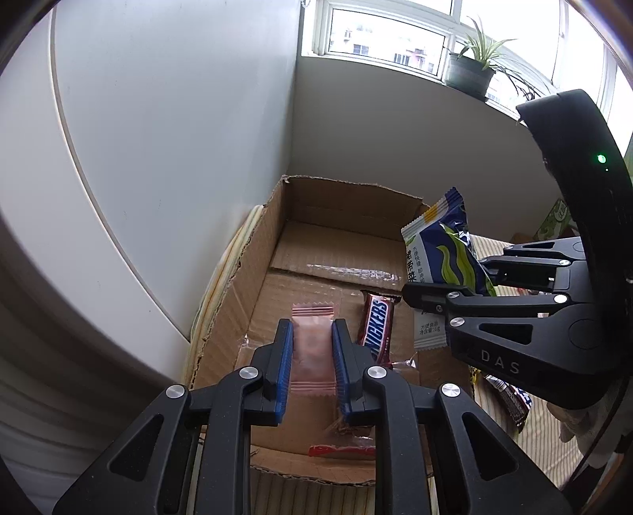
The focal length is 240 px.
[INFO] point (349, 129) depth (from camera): 59.8 centimetres.
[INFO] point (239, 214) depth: 29.0 centimetres.
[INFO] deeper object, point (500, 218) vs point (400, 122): Point (500, 218).
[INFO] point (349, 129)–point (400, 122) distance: 14.8 centimetres.
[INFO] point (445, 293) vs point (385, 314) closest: Point (445, 293).
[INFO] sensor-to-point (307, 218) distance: 28.5 centimetres.
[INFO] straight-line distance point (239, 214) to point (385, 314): 20.7 centimetres.
